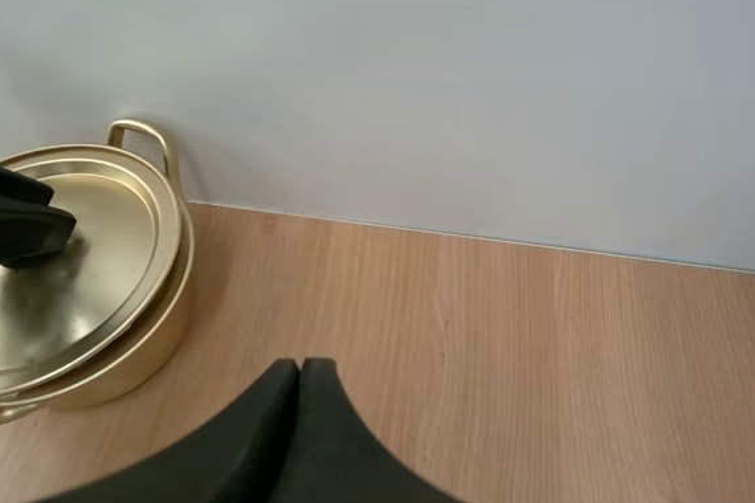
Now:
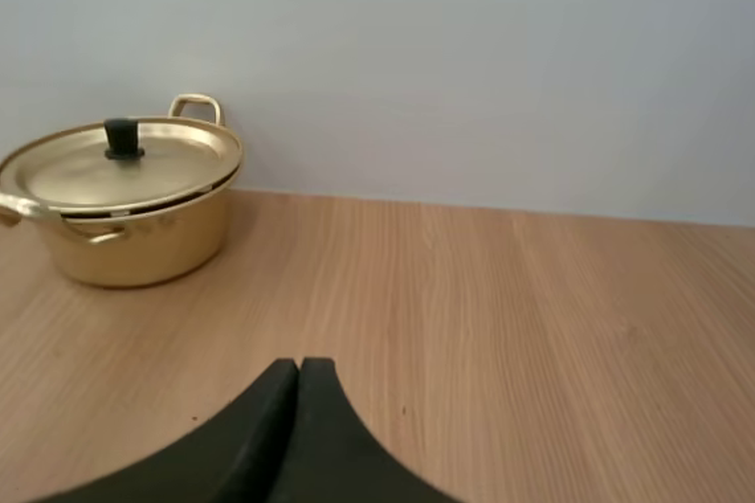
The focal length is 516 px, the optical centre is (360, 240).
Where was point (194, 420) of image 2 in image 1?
out of view
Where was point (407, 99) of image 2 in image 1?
[416, 128]
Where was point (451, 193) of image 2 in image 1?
[476, 221]
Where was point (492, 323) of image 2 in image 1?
[497, 473]
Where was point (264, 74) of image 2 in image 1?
[217, 95]
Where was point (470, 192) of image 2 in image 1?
[502, 222]
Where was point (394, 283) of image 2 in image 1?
[387, 395]
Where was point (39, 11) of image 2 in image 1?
out of view
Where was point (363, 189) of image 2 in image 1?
[365, 212]
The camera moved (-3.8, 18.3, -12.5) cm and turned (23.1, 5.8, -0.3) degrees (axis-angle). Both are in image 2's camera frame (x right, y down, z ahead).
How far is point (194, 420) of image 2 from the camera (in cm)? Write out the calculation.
Same point in image 1: out of view, so can't triangulate
Depth ≈ 27.1 cm
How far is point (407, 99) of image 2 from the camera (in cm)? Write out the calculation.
Same point in image 1: (416, 128)
Lens distortion: small
Corrected for the turn = (416, 128) rotated by (-23.1, -5.8, 0.3) degrees = (363, 339)
Parallax in y = 339 − 99 = 240 px
Pixels from centre = 339 − 240 = 99 px
Depth = (focal length × move down − pixels from centre × move ahead) / parallax = (516 × 18.3 − 99 × (-12.5)) / 240 = (9442.8 − (-1237.5)) / 240 = 10680.3 / 240 = 44.5 cm
